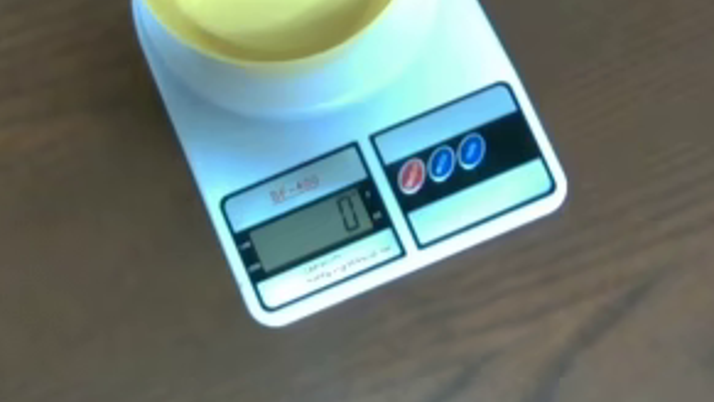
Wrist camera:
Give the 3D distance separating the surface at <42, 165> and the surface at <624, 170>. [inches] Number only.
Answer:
10.9
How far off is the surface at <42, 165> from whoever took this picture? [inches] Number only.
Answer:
14.8
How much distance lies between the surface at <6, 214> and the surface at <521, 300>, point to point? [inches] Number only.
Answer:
9.7
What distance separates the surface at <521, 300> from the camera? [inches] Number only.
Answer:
14.6
